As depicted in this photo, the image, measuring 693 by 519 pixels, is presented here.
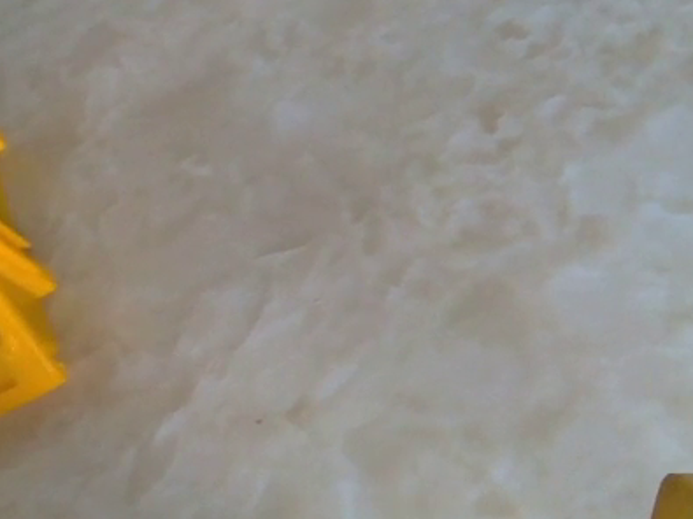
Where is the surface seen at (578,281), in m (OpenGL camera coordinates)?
(0.089, -0.008, -0.271)

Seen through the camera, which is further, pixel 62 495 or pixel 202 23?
pixel 202 23

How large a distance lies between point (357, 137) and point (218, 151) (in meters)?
0.066

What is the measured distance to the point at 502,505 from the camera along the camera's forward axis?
0.805 feet

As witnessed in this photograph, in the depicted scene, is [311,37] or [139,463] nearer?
[139,463]

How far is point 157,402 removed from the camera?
28.0cm

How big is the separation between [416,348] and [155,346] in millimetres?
110

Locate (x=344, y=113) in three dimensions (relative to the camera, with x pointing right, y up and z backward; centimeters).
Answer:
(-0.1, 6.8, -31.8)

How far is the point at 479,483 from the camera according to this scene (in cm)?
24.9

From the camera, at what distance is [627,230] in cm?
27.6

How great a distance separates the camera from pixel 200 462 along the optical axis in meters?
0.267

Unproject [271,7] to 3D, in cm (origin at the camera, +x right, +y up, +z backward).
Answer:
(-3.9, 12.9, -35.0)

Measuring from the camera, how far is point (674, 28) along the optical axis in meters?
0.307

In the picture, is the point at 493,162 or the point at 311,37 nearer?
the point at 493,162

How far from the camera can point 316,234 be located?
29.7cm

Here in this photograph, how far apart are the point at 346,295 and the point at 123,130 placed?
145mm

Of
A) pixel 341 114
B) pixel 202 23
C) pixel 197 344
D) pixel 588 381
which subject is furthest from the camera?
pixel 202 23

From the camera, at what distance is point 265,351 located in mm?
281

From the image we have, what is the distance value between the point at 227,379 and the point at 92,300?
0.248 ft

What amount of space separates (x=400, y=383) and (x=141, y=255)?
13.0cm

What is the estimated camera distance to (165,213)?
1.027ft

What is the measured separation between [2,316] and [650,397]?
23.4cm

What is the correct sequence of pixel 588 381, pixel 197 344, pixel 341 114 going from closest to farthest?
pixel 588 381 → pixel 197 344 → pixel 341 114
